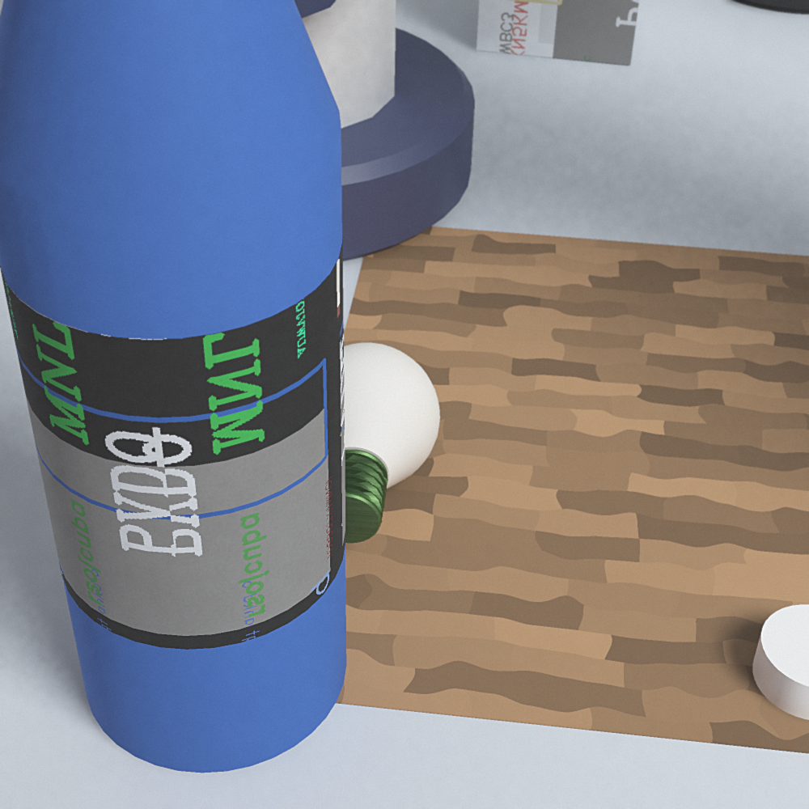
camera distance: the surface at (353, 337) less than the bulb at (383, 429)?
No
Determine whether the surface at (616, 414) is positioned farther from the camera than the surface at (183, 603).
Yes
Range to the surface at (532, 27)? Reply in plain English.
0.564 meters from the camera.
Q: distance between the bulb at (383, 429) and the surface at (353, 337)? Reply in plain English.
About 0.085 meters.
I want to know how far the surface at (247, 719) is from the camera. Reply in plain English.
Approximately 0.280 meters.
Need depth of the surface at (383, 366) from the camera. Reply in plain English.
Looks like 0.339 meters.
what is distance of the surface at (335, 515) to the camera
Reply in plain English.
0.269 meters or so.
